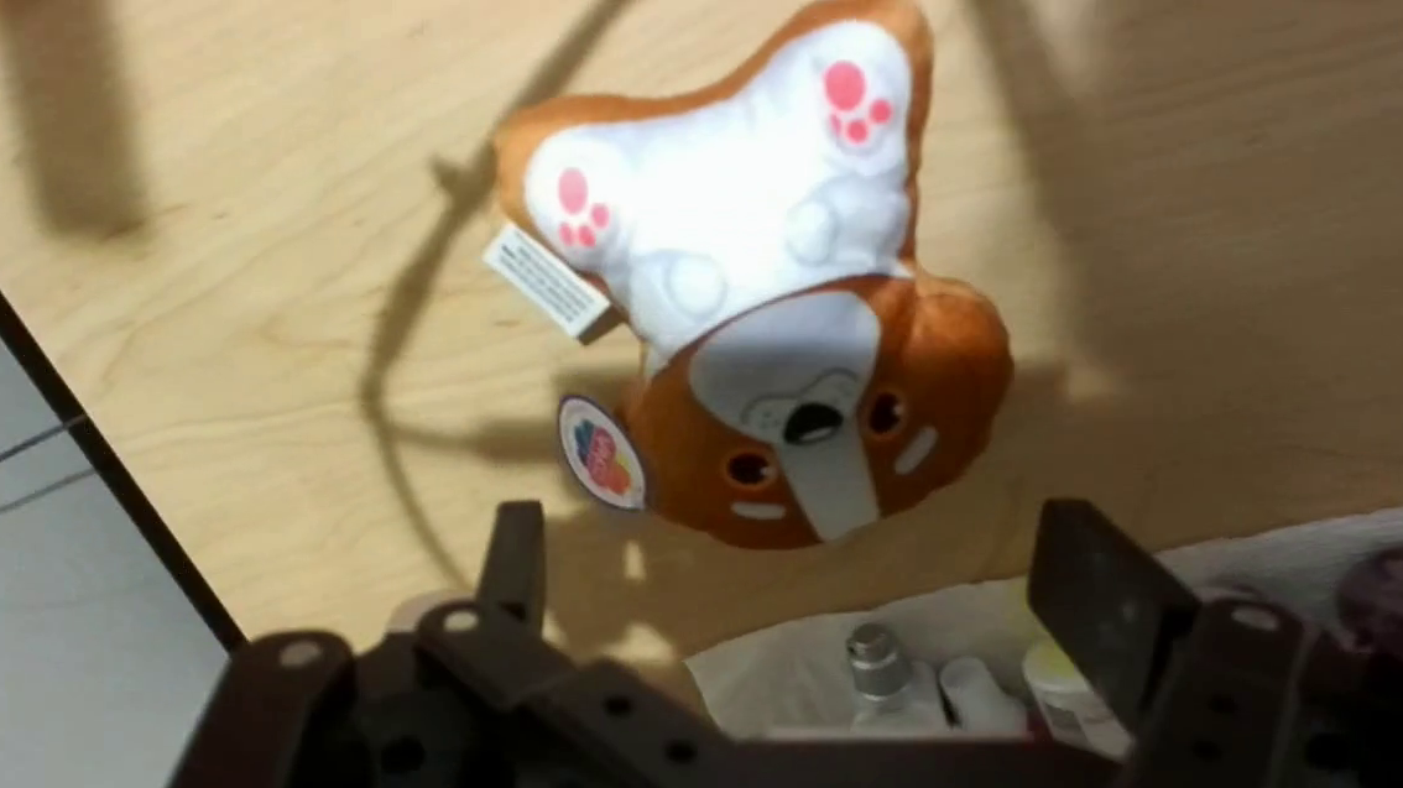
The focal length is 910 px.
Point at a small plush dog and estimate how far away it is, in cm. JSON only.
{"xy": [781, 234], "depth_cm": 19.8}
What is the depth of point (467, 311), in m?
0.286
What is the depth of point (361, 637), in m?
0.364
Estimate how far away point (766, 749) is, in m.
0.086
